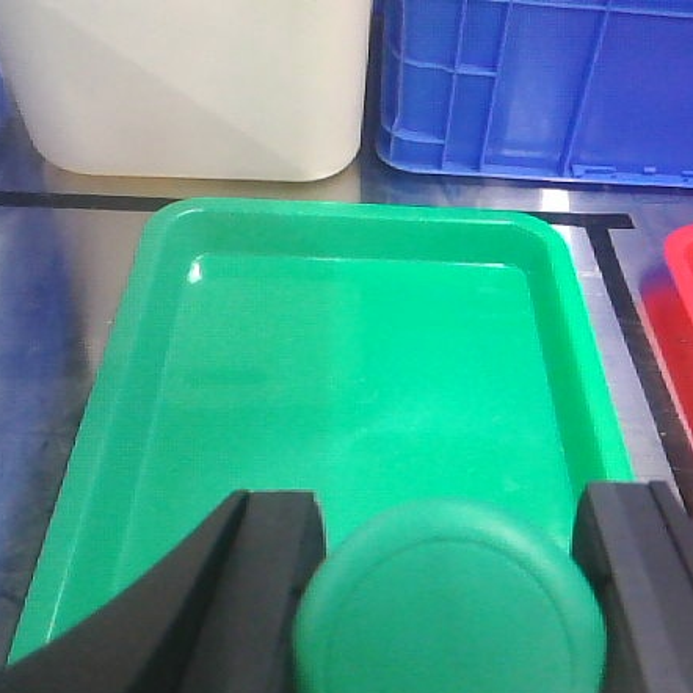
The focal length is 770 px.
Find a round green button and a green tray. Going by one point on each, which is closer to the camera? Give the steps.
Round green button: at (452, 626), depth ≈ 8.8 cm
Green tray: at (375, 359), depth ≈ 44.6 cm
Depths: 8.8 < 44.6
Closer: round green button
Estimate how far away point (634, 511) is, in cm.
10.7
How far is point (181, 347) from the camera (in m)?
0.434
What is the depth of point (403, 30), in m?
0.500
